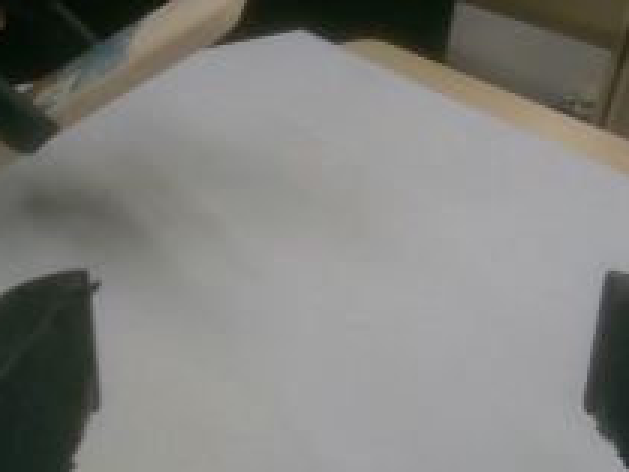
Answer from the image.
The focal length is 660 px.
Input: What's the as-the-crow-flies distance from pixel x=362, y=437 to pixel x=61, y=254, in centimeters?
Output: 19.3 cm
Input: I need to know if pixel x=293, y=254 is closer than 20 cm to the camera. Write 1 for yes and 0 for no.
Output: 0
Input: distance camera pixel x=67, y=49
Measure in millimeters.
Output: 369 mm
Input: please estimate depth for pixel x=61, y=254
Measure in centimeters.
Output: 34.5 cm
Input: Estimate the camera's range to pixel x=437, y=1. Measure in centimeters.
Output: 150.5 cm
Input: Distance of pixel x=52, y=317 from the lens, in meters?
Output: 0.080 m
